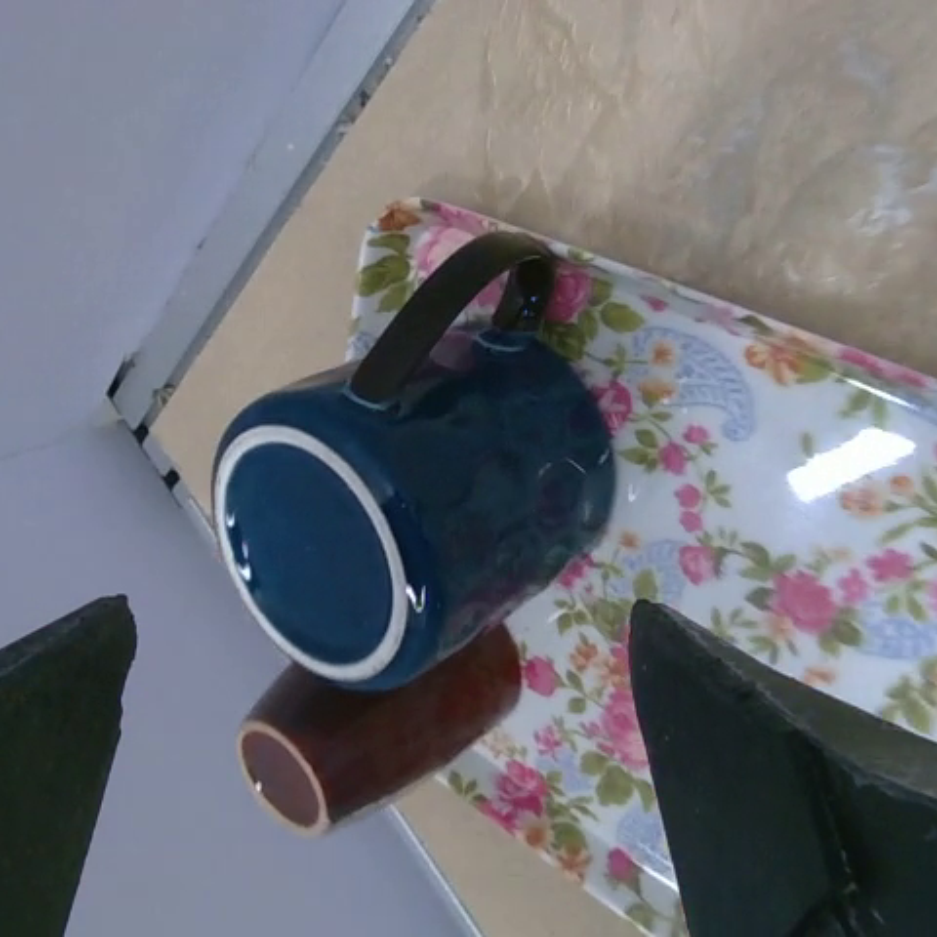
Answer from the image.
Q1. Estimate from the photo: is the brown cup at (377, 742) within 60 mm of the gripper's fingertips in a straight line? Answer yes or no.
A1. No.

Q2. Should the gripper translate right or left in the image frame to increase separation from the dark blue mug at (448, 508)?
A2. Left.

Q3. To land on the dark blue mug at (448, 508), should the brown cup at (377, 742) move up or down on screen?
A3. Up.

